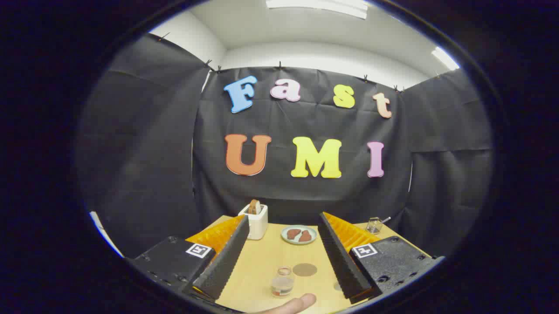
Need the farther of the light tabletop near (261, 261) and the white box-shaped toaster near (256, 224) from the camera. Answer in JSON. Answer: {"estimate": "white box-shaped toaster"}
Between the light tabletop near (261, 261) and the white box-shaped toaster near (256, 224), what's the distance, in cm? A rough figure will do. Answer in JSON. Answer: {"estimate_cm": 21}
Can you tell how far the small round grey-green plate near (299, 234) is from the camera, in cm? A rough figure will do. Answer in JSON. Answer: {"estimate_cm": 65}
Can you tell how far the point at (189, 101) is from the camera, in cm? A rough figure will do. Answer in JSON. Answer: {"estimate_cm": 78}
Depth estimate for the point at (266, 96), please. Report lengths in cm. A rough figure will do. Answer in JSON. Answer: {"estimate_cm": 94}
